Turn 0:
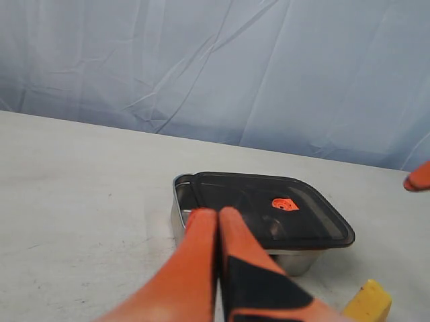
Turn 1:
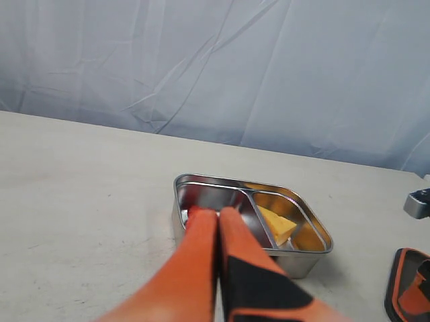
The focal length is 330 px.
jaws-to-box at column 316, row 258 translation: 13cm right, 22cm down, 26cm forward
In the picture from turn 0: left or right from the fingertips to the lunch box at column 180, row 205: left
